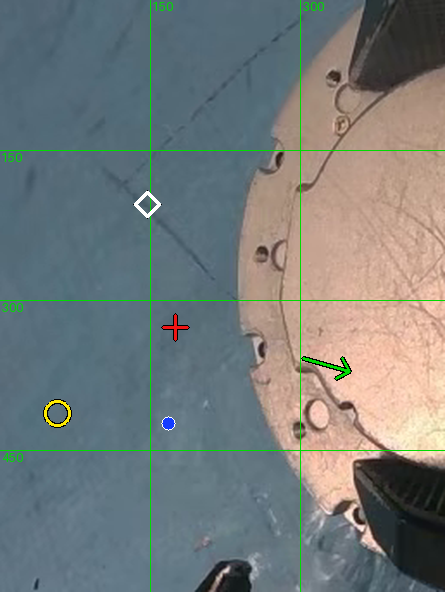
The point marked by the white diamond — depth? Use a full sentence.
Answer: Measured from the camera, the point marked by the white diamond is 8.5 in away.
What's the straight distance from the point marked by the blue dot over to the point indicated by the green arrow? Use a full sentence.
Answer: The point marked by the blue dot and the point indicated by the green arrow sit about 4.4 in from each other.
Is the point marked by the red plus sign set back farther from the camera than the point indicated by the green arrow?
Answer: Yes
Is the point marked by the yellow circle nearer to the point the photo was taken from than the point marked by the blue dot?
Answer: No
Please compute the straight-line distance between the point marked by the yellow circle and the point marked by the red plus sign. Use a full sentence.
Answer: From the point marked by the yellow circle to the point marked by the red plus sign it is 2.7 in.
